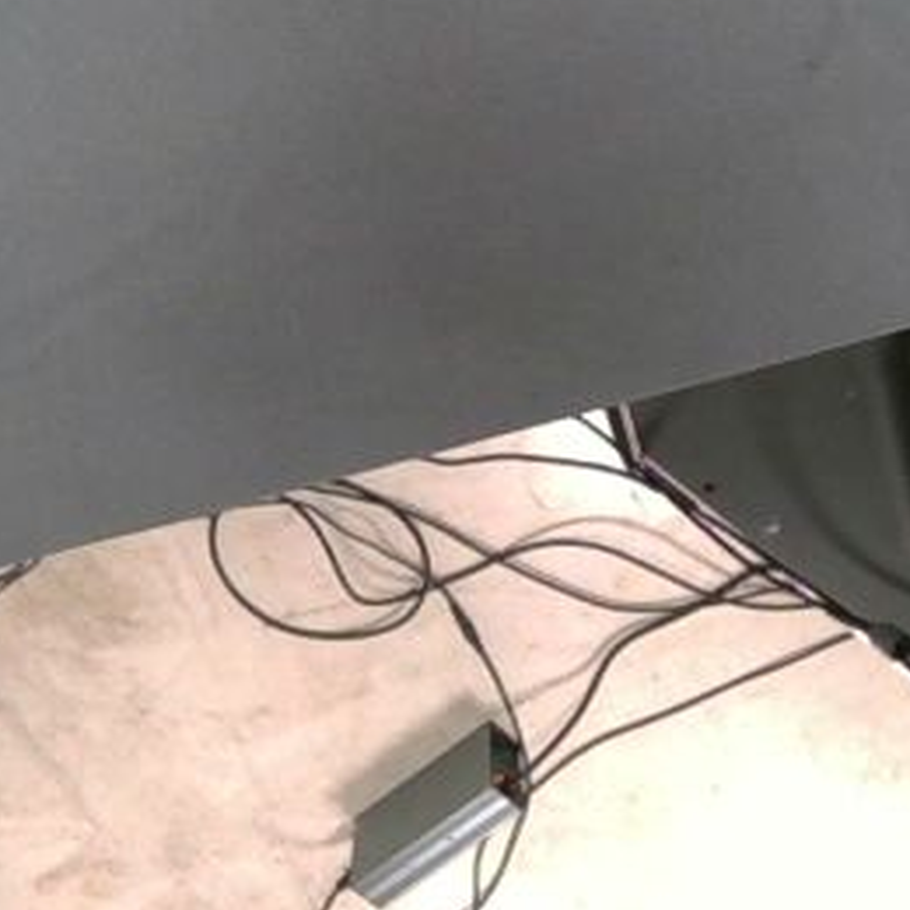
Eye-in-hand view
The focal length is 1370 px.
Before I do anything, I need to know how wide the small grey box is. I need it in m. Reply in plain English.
About 0.11m across.
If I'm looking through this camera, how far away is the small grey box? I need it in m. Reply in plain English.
Its depth is about 1.62m.
